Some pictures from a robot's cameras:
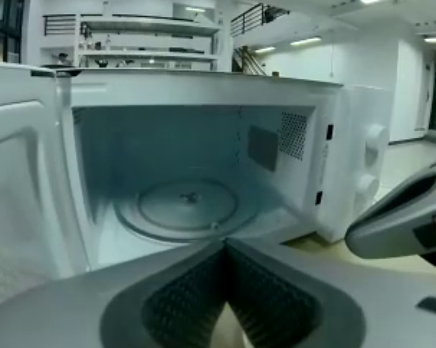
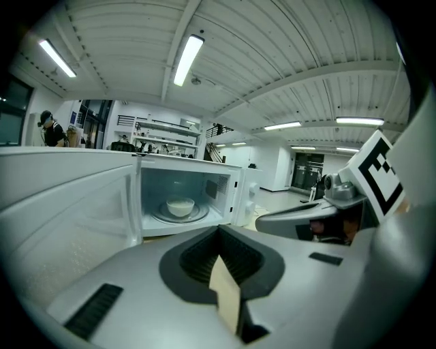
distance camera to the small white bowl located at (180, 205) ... 0.34 m
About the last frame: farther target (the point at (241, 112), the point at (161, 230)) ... the point at (241, 112)
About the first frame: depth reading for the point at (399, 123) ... 3.98 m
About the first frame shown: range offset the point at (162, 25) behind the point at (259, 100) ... 2.20 m
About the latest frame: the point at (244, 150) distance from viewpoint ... 5.56 m
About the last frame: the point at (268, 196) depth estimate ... 4.02 m
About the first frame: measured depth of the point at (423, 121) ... 4.34 m
